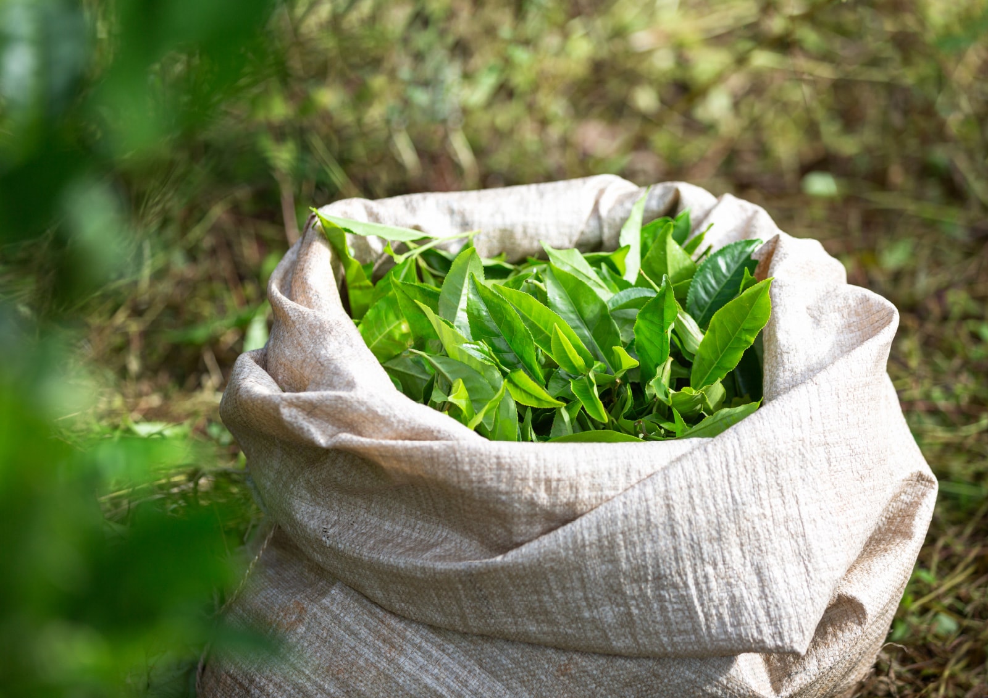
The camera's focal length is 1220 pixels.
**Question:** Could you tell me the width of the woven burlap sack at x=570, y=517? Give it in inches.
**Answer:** 16.6 in

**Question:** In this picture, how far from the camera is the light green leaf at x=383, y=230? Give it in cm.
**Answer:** 91.6 cm

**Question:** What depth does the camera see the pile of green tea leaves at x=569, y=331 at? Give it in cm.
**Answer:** 84.2 cm

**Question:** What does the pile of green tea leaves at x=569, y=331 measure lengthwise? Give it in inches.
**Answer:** 11.2 in

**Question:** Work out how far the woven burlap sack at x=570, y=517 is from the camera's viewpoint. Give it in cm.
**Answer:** 73.6 cm

